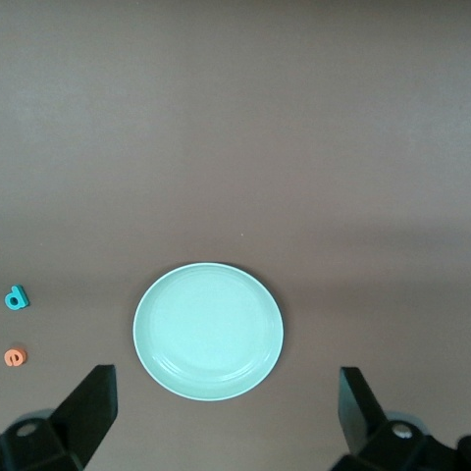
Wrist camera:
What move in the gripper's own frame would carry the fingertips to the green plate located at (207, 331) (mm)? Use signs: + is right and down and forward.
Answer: (-53, 111, 350)
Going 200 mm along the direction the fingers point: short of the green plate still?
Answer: Yes
